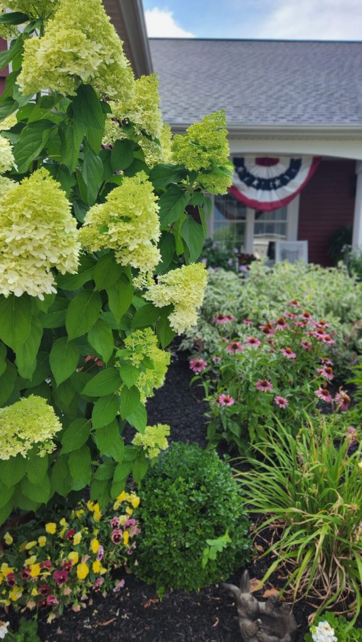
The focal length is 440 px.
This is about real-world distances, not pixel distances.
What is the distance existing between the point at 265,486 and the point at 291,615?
60 cm

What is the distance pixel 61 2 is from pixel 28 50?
0.22 m

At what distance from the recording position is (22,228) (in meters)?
0.87

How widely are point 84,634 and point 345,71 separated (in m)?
12.0

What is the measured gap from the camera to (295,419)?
3051 millimetres

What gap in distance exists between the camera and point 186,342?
14.0 ft

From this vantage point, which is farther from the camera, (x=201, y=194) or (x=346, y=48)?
(x=346, y=48)

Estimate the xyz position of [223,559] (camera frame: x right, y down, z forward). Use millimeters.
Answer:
(189, 1075, 1979)

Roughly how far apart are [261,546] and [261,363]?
3.84 feet

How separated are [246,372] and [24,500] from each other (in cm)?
185

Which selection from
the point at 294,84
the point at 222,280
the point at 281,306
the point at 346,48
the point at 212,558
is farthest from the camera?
the point at 346,48

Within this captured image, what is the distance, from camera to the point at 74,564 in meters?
1.90

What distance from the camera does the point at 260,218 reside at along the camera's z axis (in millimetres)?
9789

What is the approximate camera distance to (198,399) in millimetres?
3658

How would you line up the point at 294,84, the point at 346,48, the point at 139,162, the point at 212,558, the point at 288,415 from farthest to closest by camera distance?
the point at 346,48 > the point at 294,84 > the point at 288,415 > the point at 212,558 > the point at 139,162

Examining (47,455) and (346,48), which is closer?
(47,455)

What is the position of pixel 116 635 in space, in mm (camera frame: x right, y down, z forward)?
(-266, 1293, 1807)

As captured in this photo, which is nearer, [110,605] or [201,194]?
[201,194]

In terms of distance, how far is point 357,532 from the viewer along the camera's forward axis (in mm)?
1932

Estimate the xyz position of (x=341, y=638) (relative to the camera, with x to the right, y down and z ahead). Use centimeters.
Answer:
(58, 115, 159)

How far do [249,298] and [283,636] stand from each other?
3274mm

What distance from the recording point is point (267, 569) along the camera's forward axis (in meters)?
2.10

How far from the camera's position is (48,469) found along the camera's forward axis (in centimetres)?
152
